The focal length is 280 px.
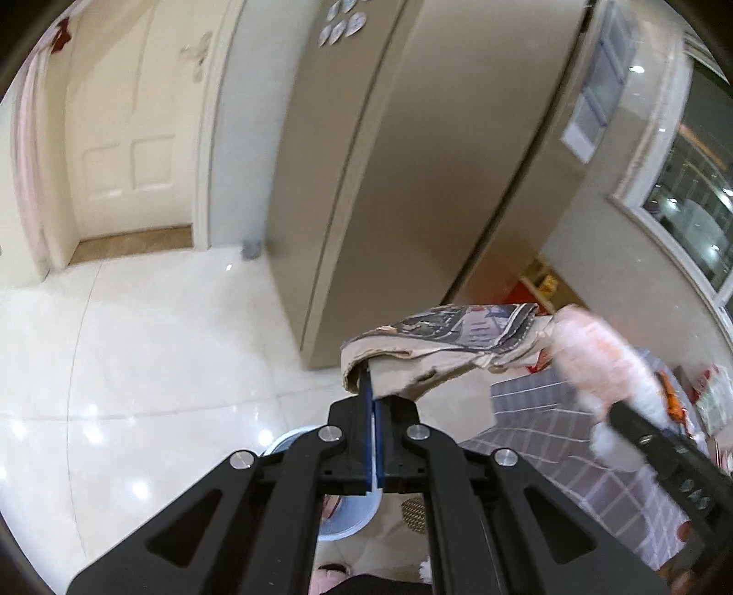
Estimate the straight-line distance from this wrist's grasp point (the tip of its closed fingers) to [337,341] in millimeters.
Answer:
704

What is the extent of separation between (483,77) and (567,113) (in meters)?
0.352

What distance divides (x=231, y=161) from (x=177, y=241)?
513mm

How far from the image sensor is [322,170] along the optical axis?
0.602m

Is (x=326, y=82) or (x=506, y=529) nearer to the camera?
(x=506, y=529)

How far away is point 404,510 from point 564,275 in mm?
1359

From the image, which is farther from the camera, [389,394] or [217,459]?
[217,459]

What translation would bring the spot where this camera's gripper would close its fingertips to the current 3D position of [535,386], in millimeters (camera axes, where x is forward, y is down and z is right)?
(319, 119, 315)

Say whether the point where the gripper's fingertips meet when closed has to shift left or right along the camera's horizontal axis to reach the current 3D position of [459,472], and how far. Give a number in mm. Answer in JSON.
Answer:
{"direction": "right", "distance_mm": 24}

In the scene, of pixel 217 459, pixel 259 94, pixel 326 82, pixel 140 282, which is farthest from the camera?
pixel 140 282

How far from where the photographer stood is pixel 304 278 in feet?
2.572

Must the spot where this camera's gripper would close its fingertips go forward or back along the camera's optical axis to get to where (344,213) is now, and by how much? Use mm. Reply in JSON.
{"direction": "forward", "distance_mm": 400}

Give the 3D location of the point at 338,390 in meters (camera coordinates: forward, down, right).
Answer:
(0.905, 0.281, -0.100)

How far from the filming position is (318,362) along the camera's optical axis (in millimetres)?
878

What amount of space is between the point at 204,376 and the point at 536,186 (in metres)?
1.173

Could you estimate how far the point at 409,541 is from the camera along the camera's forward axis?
0.582 meters

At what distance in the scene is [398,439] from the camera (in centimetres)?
8.1

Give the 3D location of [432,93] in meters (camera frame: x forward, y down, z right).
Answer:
(0.376, -0.368, 0.110)

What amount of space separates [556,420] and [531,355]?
12.03 inches

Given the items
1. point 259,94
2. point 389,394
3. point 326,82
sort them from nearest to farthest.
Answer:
point 389,394, point 326,82, point 259,94

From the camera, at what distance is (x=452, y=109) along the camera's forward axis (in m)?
0.412

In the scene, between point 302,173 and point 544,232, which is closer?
point 302,173

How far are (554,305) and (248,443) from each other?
5.000 feet

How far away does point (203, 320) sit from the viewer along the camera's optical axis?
0.910 meters

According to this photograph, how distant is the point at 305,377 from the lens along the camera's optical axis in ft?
2.942

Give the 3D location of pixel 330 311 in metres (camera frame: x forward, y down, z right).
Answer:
(0.708, 0.013, -0.097)

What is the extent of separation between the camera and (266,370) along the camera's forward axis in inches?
34.18
